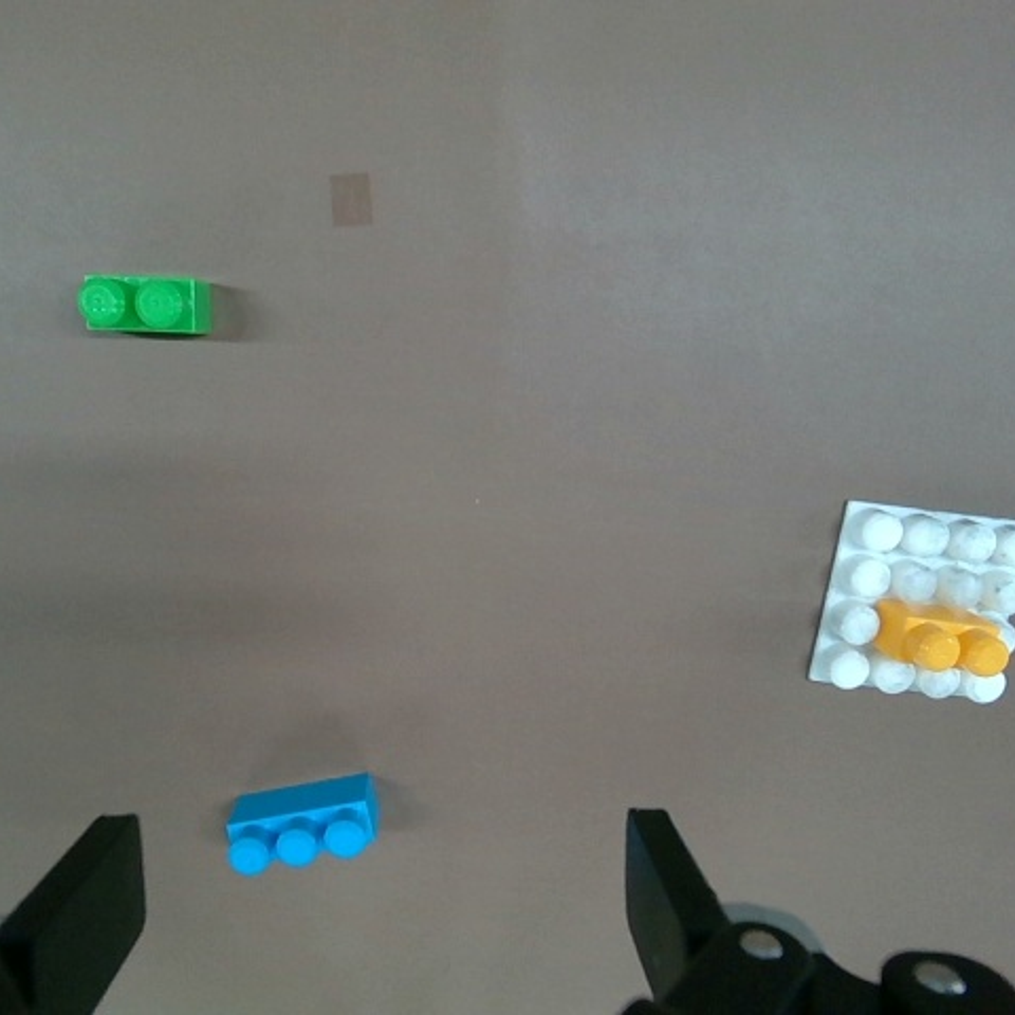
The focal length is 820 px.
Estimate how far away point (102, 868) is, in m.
0.132
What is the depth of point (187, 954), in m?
0.599
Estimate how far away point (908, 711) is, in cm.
57.3
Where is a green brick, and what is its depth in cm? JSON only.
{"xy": [144, 305], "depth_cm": 45.1}
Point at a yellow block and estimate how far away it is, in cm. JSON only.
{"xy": [925, 635], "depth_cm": 51.3}
